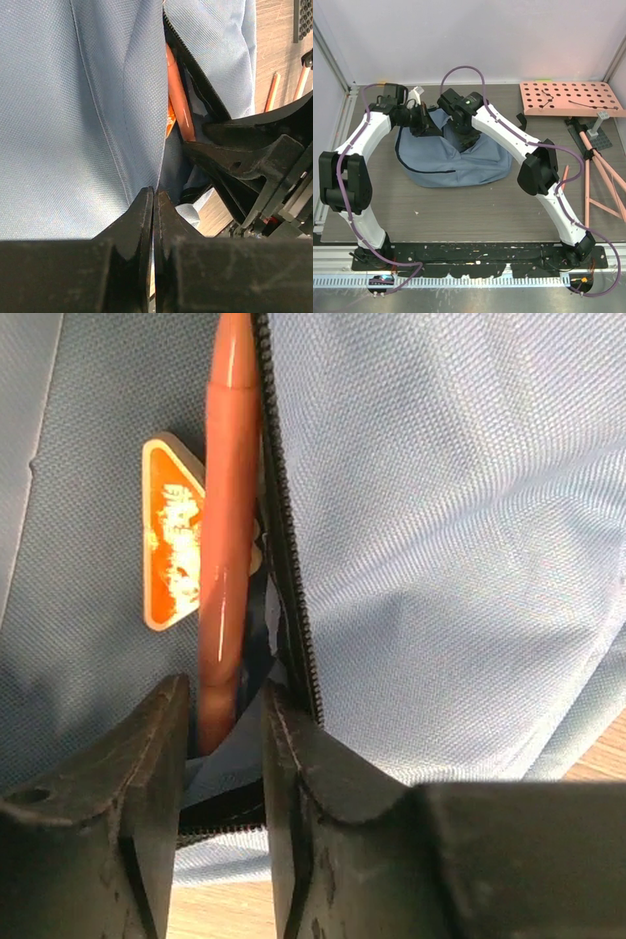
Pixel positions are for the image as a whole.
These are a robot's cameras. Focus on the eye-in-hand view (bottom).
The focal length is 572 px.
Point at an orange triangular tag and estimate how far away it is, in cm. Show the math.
Pixel: (172, 550)
Edges: (172, 434), (172, 626)
Span in pixels = 626 - 434 = 192 px
Real span ≈ 4.7 cm
Distance = focal length · real span / span in pixels = 572 · 4.7 / 192 = 14.0 cm
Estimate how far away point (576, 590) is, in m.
0.156
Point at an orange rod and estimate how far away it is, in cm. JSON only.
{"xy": [230, 506], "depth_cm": 11.6}
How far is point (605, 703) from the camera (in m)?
0.197
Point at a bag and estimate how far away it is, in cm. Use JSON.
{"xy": [462, 506], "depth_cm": 13.5}
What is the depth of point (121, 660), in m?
0.153
